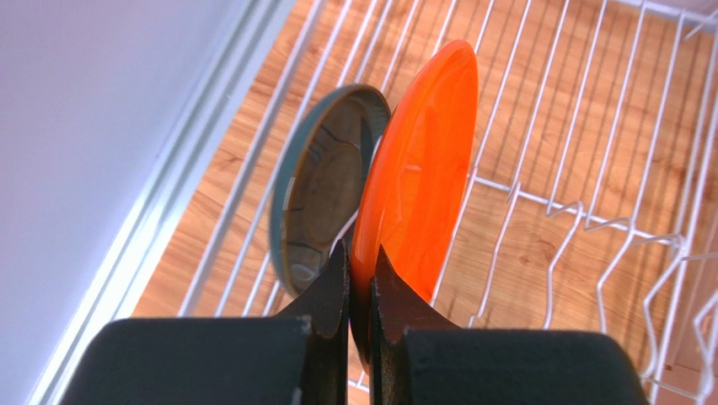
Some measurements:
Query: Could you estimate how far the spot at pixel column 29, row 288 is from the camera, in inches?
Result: 11.4 inches or so.
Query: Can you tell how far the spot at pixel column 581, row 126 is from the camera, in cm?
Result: Somewhere near 30.6 centimetres.
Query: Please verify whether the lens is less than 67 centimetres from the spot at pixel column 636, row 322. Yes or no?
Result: Yes
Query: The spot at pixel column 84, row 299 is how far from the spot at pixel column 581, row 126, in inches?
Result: Close to 18.8 inches.
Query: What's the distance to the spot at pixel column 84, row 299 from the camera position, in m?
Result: I'd say 0.341 metres.
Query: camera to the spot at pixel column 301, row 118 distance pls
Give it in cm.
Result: It's 31.8 centimetres away.
